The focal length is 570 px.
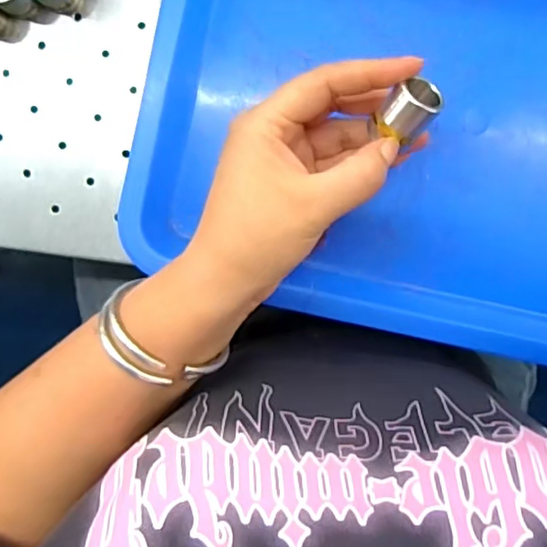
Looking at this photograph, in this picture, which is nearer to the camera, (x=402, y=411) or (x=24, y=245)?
(x=402, y=411)

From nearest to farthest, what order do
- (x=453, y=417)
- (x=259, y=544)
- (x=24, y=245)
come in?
(x=259, y=544) → (x=453, y=417) → (x=24, y=245)

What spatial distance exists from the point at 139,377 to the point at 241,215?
3.75 inches

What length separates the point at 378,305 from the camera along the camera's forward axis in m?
0.35

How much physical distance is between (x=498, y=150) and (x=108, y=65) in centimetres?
24.3

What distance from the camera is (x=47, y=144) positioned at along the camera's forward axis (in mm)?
349

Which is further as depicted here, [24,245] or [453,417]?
[24,245]

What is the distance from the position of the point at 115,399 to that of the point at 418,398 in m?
0.15

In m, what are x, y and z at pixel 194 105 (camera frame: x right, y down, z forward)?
(-0.048, -0.104, 0.340)

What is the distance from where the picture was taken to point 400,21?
32.1 cm

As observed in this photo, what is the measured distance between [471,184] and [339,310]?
111 mm

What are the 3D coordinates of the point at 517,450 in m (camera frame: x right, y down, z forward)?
(0.105, 0.074, 0.253)

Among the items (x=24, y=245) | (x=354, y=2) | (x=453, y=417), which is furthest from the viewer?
(x=24, y=245)

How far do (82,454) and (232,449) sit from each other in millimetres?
79

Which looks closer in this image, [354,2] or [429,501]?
[429,501]

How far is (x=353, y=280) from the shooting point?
0.34 m

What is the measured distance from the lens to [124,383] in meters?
0.28

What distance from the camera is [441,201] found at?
34.3 cm

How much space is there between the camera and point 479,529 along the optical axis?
0.23 meters

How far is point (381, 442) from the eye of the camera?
26.6cm

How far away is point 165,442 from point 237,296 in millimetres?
69

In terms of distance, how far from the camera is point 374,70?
0.769ft

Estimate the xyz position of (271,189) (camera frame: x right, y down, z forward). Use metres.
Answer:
(-0.001, -0.037, 0.238)
